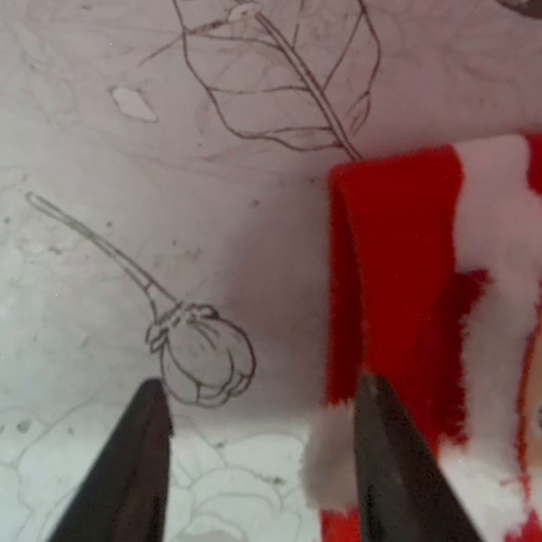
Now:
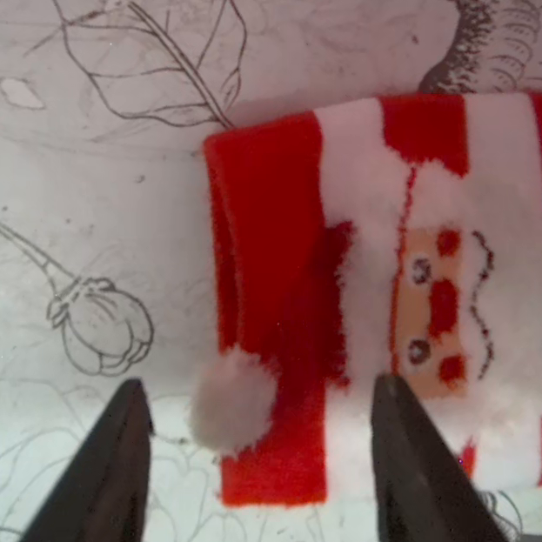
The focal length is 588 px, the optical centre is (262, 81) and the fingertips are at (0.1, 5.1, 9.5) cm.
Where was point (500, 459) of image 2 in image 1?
out of view
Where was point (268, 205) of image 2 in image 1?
[395, 244]
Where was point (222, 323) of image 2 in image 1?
[334, 365]
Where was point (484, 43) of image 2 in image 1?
out of view
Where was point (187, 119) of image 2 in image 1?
[308, 143]
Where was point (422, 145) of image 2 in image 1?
out of view
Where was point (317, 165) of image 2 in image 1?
[454, 205]
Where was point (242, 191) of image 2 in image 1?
[369, 227]
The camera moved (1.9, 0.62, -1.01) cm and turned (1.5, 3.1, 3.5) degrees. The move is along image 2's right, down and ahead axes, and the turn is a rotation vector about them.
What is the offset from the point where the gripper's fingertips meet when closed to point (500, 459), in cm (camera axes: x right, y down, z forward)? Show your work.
Same point in image 1: out of view, so can't triangulate
Estimated depth: about 12.5 cm
Right of the camera: about 5.1 cm
Down from the camera: about 7.5 cm
Offset = (right, down, depth) - fingertips = (5.1, 7.5, 12.5) - (0.1, 5.1, 9.5) = (5.0, 2.4, 3.0) cm
Is that point where the fingertips would close? no
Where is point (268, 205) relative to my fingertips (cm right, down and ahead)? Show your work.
Same point in image 1: (395, 244)
Lens distortion: small
With the camera's turn undone = (395, 244) rotated by (-1.5, -3.1, -3.5) degrees = (373, 251)
Shift in x = 373 - 268 = 105 px
Pixels from centre = 373 - 262 = 111 px
Depth = (focal length * move right - pixels from centre * move ahead) / shift = (588 * 1.9 - 111 * (-1.01)) / 105 = (1117.2 - (-112.11)) / 105 = 1229.31 / 105 = 11.7 cm
Right of the camera: about 0.1 cm
Down from the camera: about 2.3 cm
Offset = (right, down, depth) - fingertips = (0.1, 2.3, 11.7) - (0.1, 5.1, 9.5) = (0.0, -2.8, 2.2) cm
Is that point where the fingertips would close? no
